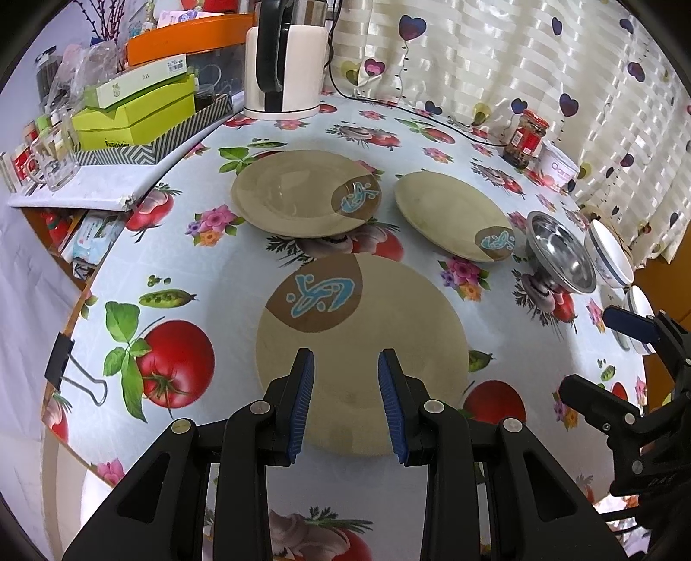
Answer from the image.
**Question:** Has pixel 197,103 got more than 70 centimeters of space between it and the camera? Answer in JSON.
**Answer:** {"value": false}

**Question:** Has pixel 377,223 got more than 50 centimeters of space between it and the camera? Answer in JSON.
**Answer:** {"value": false}

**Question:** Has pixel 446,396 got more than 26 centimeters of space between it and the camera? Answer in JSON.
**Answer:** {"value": false}

